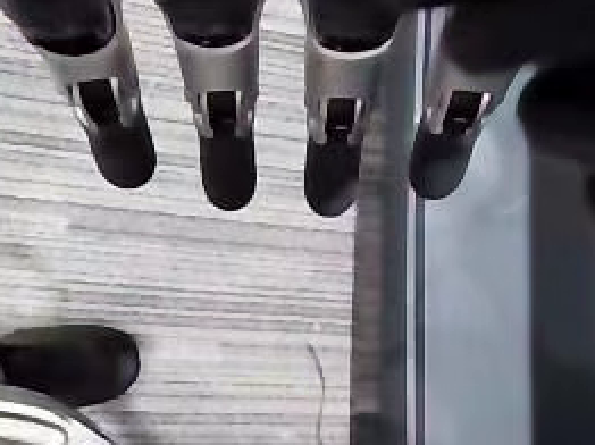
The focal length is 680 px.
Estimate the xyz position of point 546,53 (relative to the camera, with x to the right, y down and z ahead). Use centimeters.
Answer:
(2.5, -1.6, 7.4)

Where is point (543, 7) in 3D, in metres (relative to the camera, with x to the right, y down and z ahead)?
(0.023, -0.019, 0.070)

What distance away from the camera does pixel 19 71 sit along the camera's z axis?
2.034 ft

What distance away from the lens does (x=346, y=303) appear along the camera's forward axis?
2.141 ft

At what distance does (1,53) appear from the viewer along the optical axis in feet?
2.036

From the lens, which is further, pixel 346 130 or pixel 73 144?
pixel 73 144

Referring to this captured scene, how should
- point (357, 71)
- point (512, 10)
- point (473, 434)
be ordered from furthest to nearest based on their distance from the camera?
point (473, 434), point (357, 71), point (512, 10)

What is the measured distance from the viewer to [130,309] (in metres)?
0.589

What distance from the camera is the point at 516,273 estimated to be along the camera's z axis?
55.9 cm

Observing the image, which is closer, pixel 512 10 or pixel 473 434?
pixel 512 10

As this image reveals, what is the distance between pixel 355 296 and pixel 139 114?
20.47 inches

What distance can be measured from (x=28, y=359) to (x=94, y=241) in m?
0.128

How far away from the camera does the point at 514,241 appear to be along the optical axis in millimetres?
567

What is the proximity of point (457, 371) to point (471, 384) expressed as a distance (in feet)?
0.051

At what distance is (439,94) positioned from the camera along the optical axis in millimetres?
132

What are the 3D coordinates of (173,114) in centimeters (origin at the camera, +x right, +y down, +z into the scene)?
(-10.9, -9.2, 65.2)

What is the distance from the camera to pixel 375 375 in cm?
63.8

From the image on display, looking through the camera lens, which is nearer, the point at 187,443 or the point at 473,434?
the point at 473,434

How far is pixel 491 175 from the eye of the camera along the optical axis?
577mm

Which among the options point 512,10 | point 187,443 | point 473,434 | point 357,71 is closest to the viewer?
point 512,10

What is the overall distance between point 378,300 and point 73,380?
285mm

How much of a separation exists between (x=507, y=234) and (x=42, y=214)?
38.2 cm

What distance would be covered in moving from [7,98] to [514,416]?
487 mm
